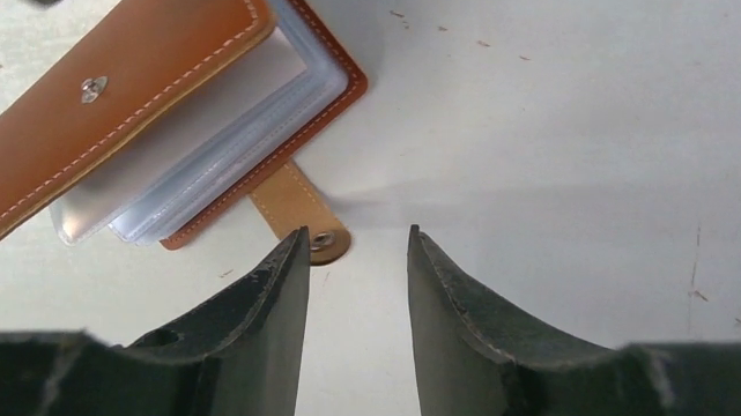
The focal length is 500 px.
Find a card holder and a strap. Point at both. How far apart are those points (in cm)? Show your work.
Card holder: at (111, 132), depth ≈ 11.6 cm
Strap: at (288, 201), depth ≈ 18.9 cm
Offset across the image ≈ 3.6 cm
Depth offset = 18.9 − 11.6 = 7.3 cm
Distance = √(offset across the image² + depth offset²) = √(3.6² + 7.3²) = 8.1 cm
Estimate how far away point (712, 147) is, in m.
0.18
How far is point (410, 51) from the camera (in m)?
0.17
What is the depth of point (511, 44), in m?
0.17
